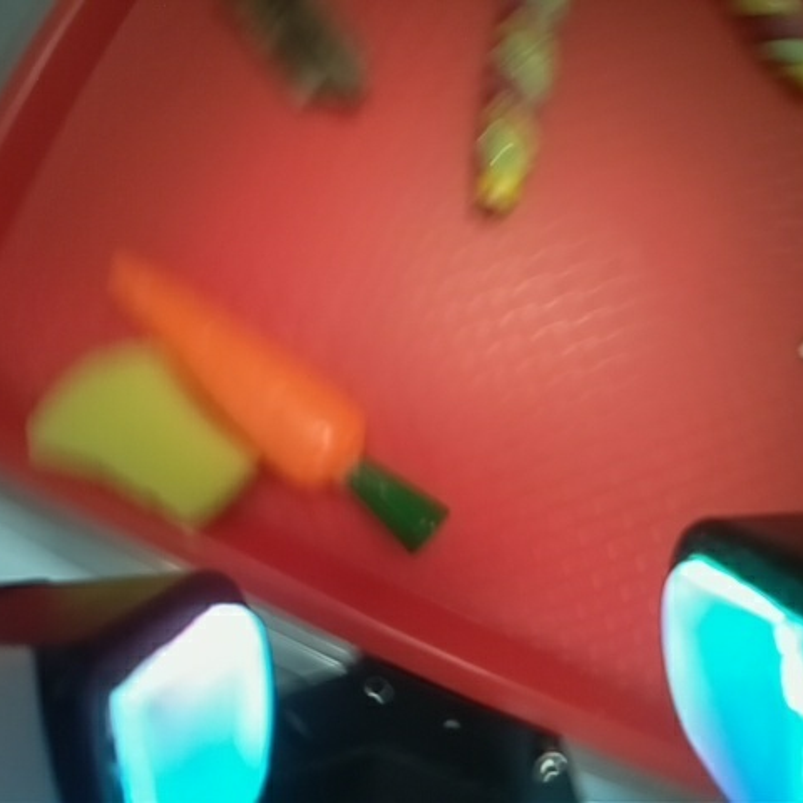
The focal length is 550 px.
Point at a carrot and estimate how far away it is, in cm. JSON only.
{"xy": [305, 427], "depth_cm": 15.9}
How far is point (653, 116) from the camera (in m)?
0.19
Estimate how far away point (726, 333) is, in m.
0.19
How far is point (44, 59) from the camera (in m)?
0.15
